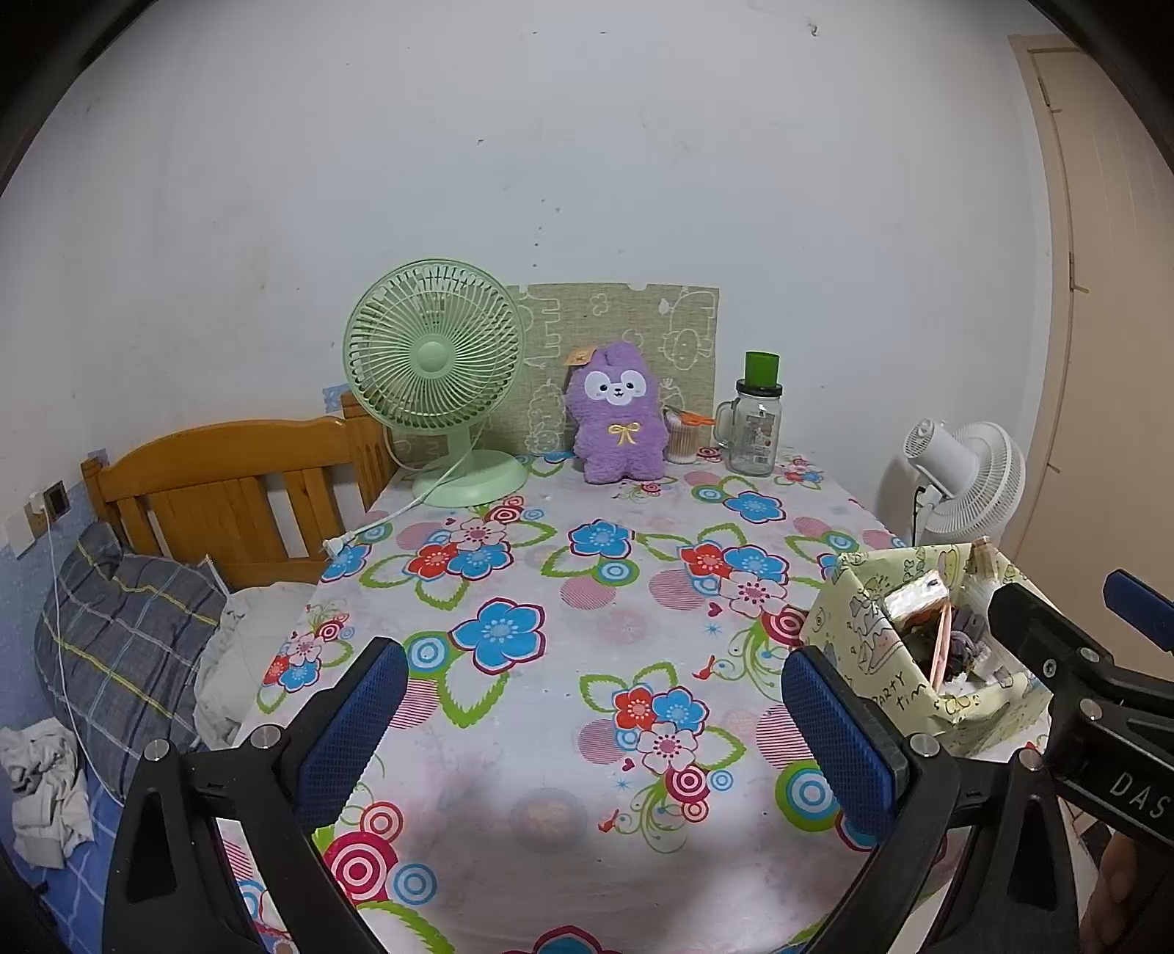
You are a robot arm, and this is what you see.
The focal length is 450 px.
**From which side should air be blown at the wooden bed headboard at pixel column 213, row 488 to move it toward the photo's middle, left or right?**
left

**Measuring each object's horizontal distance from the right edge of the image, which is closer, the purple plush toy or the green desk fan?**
the purple plush toy

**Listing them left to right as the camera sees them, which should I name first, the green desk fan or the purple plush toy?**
the green desk fan

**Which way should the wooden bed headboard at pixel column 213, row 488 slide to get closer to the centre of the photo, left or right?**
right

